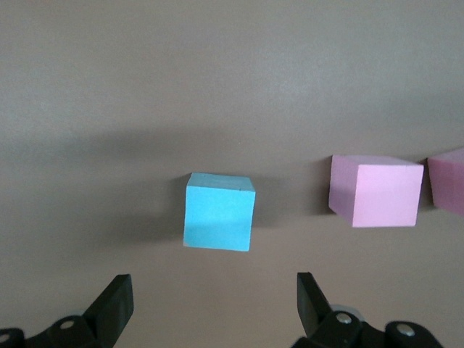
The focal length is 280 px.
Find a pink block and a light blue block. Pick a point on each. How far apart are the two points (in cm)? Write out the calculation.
Pink block: at (374, 188), depth: about 25.3 cm
Light blue block: at (220, 201), depth: about 24.8 cm
Offset across the image: about 14.0 cm
Depth offset = 25.3 - 24.8 = 0.5 cm
Total distance = sqrt(offset across the image^2 + depth offset^2) = sqrt(14.0^2 + 0.5^2) = 14.0 cm
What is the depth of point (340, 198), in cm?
28.5
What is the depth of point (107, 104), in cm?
28.4
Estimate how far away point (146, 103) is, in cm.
28.5
